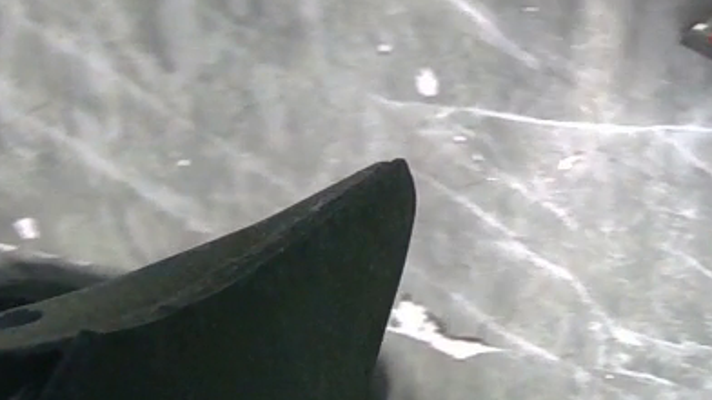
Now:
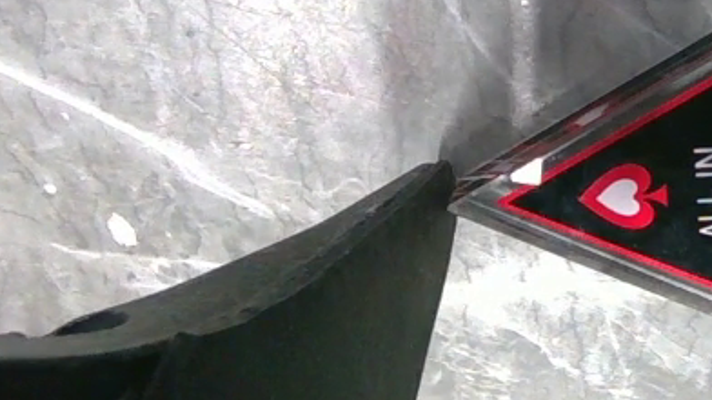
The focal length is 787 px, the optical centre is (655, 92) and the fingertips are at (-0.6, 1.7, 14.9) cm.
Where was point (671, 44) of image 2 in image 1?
out of view
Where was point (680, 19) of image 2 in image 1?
out of view
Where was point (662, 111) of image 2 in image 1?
out of view
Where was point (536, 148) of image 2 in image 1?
out of view
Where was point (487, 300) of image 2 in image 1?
[686, 140]
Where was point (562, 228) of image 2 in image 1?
out of view
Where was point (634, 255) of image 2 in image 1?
out of view
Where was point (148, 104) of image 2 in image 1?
out of view
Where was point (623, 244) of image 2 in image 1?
out of view
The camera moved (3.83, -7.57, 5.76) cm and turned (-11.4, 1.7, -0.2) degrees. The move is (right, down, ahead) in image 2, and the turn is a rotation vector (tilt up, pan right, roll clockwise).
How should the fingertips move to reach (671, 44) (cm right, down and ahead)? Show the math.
Match in image 1: out of view, so can't triangulate
Depth by eye ≈ 13.8 cm
Right of the camera = (x - centre x) * depth / focal length = (671 - 655) * 13.8 / 787 = 0.3 cm
Down from the camera = (y - centre y) * depth / focal length = (44 - 92) * 13.8 / 787 = -0.8 cm
Offset = (right, down, depth) - fingertips = (0.3, -0.8, 13.8) - (-0.6, 1.7, 14.9) = (0.9, -2.5, -1.1) cm
Is that point where the fingertips would close? no
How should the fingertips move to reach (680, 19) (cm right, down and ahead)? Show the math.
Match in image 1: out of view, so can't triangulate
Depth by eye ≈ 13.5 cm
Right of the camera = (x - centre x) * depth / focal length = (680 - 655) * 13.5 / 787 = 0.4 cm
Down from the camera = (y - centre y) * depth / focal length = (19 - 92) * 13.5 / 787 = -1.3 cm
Offset = (right, down, depth) - fingertips = (0.4, -1.3, 13.5) - (-0.6, 1.7, 14.9) = (1.0, -3.0, -1.4) cm
Is that point where the fingertips would close? no
